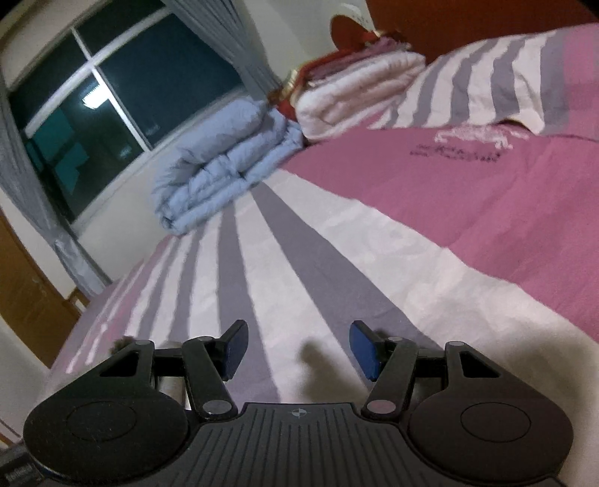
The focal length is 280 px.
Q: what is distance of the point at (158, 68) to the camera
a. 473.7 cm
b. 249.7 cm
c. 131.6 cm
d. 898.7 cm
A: c
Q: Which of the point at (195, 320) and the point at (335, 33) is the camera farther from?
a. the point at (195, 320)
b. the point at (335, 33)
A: b
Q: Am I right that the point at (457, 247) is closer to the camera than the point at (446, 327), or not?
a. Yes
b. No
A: b
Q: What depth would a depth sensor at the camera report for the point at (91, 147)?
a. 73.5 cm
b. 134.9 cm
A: b
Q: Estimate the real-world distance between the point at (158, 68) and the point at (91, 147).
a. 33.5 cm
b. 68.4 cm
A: b
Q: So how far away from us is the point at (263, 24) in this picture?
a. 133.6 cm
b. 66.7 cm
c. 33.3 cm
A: a
